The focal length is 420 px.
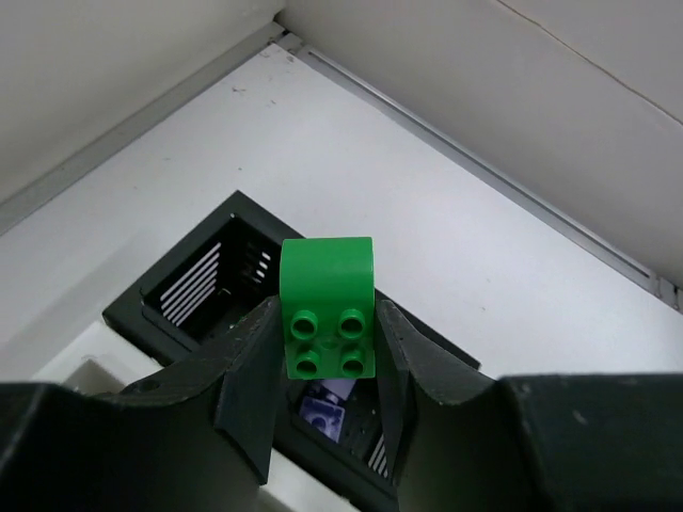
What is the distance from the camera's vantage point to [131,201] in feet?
1.238

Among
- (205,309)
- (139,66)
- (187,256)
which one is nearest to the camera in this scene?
(187,256)

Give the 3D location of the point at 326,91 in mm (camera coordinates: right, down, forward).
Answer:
(-24, -218, 531)

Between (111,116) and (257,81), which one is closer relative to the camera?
(111,116)

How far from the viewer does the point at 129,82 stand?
1.356 feet

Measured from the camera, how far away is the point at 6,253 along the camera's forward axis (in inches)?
12.76

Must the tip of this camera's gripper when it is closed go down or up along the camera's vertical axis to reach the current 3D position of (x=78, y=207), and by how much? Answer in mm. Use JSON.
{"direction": "up", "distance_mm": 63}

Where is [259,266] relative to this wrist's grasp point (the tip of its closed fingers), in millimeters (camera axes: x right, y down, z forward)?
(-51, -13, 132)

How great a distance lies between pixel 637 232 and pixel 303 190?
0.480 m

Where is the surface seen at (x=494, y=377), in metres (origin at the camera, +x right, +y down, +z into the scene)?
(0.148, 0.114, 0.411)

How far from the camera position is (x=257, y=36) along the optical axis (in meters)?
0.560

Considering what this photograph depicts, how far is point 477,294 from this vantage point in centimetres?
45.3

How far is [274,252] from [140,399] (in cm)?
20.0

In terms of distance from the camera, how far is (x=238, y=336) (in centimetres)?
10.6

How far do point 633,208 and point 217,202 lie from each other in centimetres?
54.4

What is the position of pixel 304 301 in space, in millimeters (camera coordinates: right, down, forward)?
(-13, 13, 137)

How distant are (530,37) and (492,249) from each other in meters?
0.251

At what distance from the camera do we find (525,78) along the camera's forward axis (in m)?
0.517

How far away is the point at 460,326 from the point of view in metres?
0.426

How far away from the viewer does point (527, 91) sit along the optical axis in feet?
1.728

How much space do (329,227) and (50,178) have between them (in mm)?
258

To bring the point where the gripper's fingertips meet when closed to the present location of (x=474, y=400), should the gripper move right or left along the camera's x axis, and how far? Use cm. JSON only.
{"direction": "right", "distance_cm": 1.9}

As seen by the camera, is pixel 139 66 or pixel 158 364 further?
pixel 139 66

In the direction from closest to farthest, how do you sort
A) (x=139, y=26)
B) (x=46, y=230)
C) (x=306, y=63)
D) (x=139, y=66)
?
(x=46, y=230) → (x=139, y=26) → (x=139, y=66) → (x=306, y=63)

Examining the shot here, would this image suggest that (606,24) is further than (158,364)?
Yes

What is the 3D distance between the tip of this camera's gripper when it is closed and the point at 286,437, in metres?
0.090

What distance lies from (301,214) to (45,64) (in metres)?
0.240
